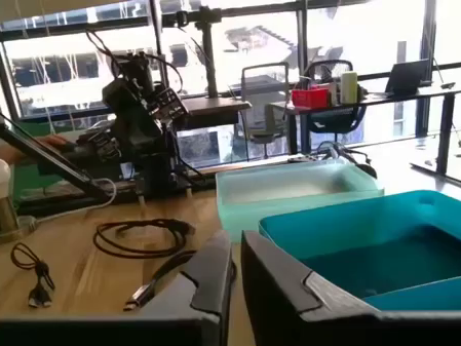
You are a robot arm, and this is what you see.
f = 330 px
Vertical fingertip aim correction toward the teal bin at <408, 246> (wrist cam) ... down
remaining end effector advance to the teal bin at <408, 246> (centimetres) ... 29.1
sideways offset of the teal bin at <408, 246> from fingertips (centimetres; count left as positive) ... -25.7
